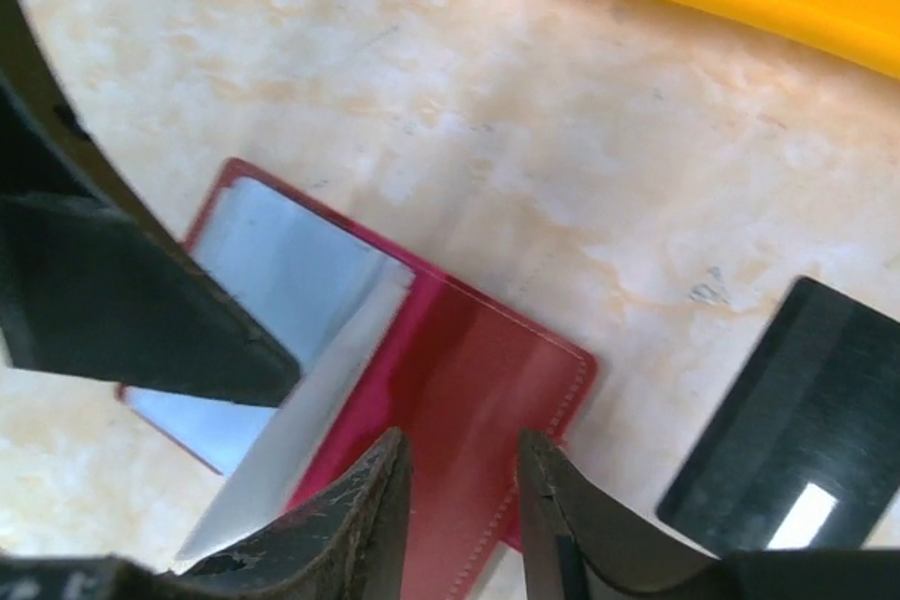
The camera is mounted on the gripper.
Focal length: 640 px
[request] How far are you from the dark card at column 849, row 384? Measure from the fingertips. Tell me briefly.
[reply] approx 0.115 metres
